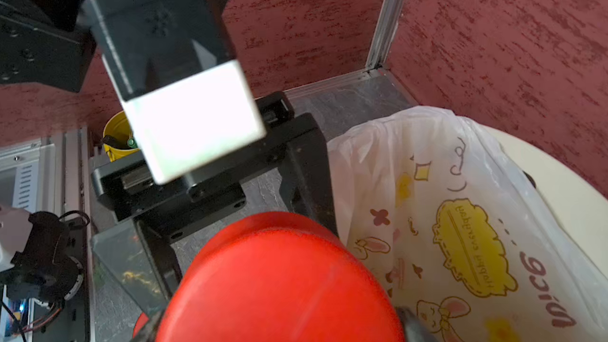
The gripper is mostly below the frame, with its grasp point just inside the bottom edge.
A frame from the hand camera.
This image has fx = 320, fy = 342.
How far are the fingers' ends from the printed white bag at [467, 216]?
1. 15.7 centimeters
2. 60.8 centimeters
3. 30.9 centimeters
3. 30.9 centimeters

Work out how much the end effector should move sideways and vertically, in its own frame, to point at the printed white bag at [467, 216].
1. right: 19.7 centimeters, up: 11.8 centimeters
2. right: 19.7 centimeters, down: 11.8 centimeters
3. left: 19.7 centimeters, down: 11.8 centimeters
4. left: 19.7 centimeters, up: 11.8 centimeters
2. right: 19.7 centimeters, down: 11.8 centimeters

